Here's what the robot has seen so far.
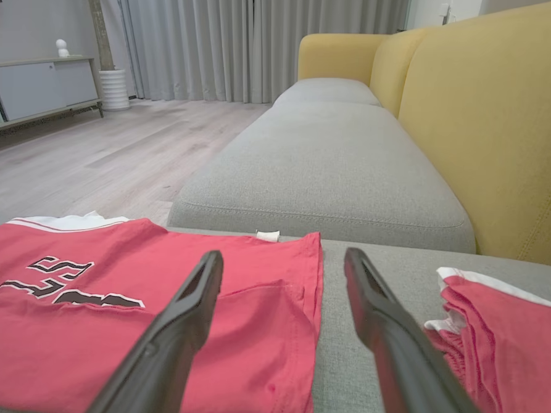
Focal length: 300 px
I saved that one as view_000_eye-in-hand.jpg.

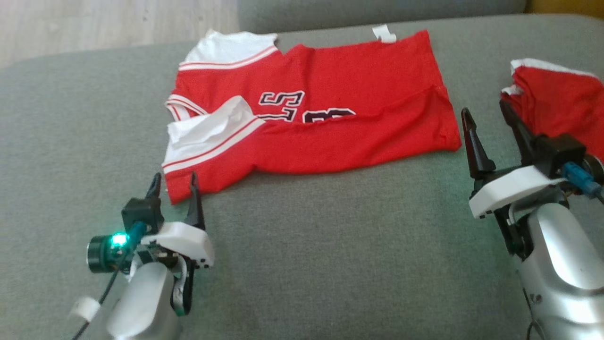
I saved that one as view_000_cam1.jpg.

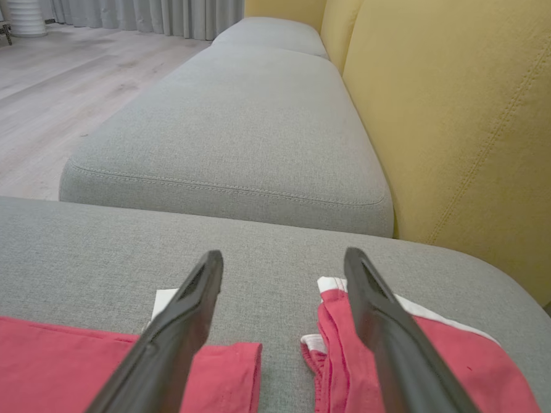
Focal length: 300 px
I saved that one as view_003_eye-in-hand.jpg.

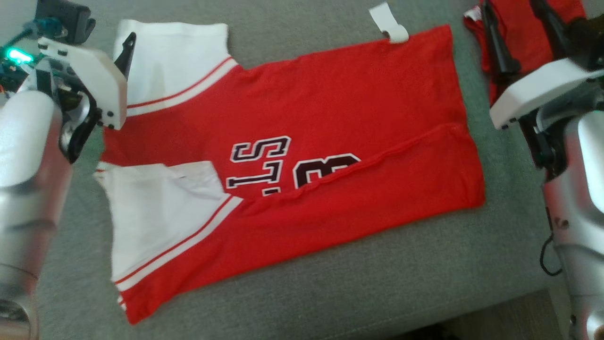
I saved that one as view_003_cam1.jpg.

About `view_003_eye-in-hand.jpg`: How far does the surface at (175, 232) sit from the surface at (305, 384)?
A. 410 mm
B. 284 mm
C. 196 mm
C
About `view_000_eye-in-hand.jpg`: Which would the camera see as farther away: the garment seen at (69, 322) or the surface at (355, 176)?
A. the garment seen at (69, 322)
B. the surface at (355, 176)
B
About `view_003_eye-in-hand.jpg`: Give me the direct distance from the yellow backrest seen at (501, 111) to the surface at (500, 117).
6 mm.
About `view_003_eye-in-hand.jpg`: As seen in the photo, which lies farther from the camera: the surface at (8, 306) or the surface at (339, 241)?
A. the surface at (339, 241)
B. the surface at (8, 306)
A
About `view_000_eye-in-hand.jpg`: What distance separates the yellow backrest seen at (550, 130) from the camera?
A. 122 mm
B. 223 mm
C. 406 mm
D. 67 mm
C
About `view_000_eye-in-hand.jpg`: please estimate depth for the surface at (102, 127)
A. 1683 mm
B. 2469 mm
B
